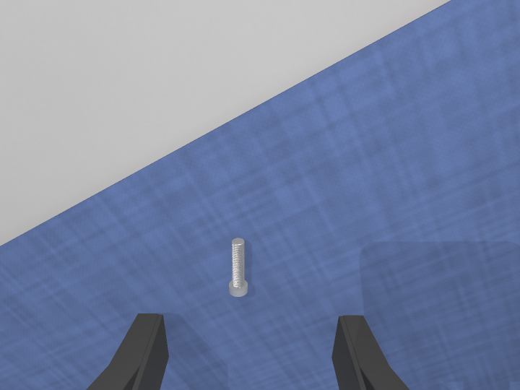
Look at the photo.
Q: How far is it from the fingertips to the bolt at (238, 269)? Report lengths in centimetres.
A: ~2.8 centimetres
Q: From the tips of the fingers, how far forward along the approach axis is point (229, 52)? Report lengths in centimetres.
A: ~0.9 centimetres
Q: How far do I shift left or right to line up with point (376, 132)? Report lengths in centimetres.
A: right by 3.5 centimetres
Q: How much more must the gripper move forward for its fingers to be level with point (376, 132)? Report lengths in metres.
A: ~0.006 metres
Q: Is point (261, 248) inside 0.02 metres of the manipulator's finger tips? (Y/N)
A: N
